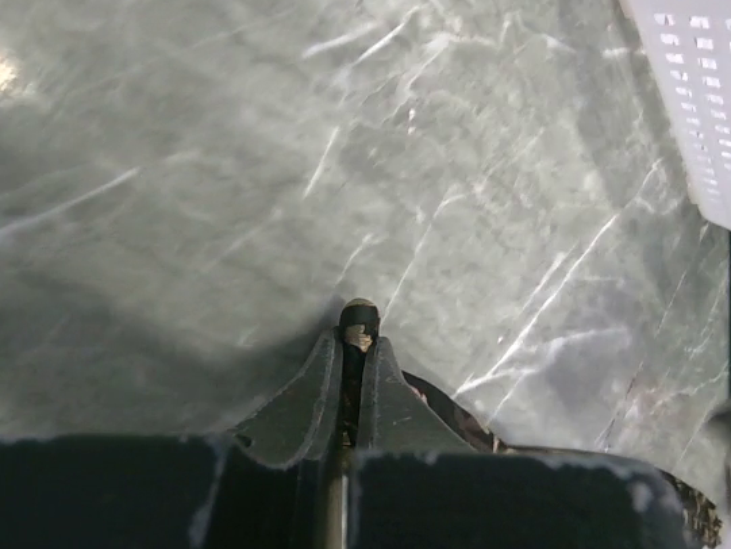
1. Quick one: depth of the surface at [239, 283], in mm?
131 millimeters
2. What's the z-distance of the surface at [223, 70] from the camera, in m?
0.117 meters
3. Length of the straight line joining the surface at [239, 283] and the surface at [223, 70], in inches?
1.9 inches
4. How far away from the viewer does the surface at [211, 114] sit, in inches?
4.6 inches
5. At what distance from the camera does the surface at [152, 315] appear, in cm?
11.8 centimeters
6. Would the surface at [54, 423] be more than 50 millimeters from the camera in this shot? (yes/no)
yes
